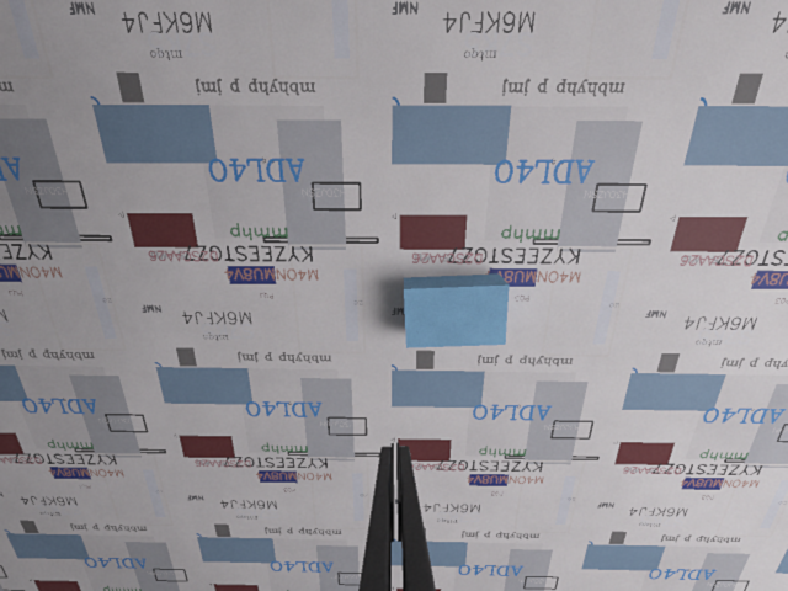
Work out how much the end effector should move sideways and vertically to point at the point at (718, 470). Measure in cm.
23 cm to the right; 13 cm down
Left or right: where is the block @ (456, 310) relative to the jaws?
right
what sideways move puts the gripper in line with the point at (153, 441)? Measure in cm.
17 cm to the left
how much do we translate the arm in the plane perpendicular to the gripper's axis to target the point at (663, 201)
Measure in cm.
15 cm to the right; 6 cm up
